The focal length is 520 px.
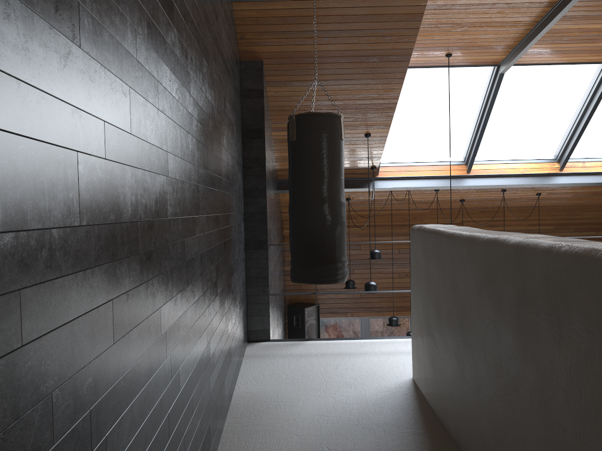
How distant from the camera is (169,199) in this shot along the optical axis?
5.68 feet

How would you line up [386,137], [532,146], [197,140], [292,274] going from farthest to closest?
[532,146], [386,137], [292,274], [197,140]

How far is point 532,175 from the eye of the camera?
736cm

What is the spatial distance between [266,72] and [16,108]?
175 inches

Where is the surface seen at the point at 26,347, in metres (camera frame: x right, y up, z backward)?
(-0.40, -0.18, -0.76)

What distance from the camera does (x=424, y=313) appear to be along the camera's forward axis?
330 cm

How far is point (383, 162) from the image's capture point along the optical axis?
741 centimetres

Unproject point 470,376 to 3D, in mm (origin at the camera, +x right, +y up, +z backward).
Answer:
(790, -711, -2430)

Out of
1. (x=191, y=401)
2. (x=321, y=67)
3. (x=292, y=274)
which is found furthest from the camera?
(x=321, y=67)

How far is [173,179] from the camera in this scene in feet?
5.92

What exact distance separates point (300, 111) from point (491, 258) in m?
3.90

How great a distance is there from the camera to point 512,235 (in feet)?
6.87

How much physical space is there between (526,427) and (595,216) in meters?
8.48

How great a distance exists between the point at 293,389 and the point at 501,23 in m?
3.97

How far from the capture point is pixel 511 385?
77.0 inches

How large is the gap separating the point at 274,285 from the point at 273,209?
0.86 meters

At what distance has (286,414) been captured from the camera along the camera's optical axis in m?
3.14

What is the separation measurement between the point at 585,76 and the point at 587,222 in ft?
12.3

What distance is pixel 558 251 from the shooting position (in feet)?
5.16

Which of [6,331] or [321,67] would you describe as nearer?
[6,331]

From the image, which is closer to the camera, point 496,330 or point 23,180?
point 23,180

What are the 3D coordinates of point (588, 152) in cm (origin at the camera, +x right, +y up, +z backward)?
(408, 101, -740)

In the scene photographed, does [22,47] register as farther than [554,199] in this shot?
No
